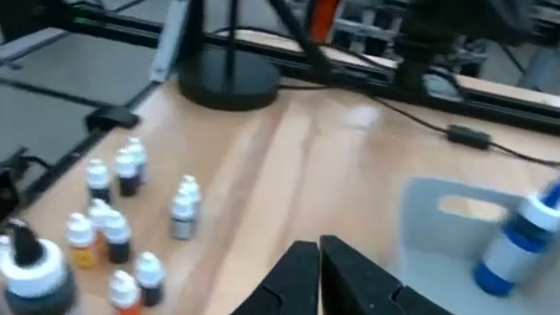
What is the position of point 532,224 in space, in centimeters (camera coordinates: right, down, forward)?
(19.0, 5.1, 30.0)

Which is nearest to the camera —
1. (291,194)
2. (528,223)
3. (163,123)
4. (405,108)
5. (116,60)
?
(528,223)

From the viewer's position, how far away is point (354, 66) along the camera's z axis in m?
0.694

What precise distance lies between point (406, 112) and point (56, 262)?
0.498 metres

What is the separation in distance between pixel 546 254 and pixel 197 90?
17.01 inches

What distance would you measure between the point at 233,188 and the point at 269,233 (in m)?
0.071

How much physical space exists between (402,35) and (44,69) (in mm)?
2375

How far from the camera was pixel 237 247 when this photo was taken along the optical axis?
35.4 cm

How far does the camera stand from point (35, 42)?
2609 millimetres

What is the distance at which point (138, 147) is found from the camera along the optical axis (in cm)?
38.5

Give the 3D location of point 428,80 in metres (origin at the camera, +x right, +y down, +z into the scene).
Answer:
(0.240, -0.124, 0.658)

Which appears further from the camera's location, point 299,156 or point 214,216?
point 299,156

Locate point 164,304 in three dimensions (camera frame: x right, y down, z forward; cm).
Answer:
(-8.7, 11.1, 29.8)

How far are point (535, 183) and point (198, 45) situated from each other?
518 millimetres

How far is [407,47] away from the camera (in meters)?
0.623

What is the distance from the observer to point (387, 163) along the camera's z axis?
49.8cm

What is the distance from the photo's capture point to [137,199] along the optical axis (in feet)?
1.268

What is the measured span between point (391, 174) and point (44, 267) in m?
0.377

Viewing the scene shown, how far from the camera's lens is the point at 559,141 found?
61.1 cm

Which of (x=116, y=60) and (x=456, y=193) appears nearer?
(x=456, y=193)

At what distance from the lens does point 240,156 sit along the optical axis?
468 millimetres

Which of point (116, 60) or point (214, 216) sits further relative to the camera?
point (116, 60)

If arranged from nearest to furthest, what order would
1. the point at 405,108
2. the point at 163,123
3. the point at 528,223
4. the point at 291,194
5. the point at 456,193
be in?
the point at 528,223 → the point at 456,193 → the point at 291,194 → the point at 163,123 → the point at 405,108
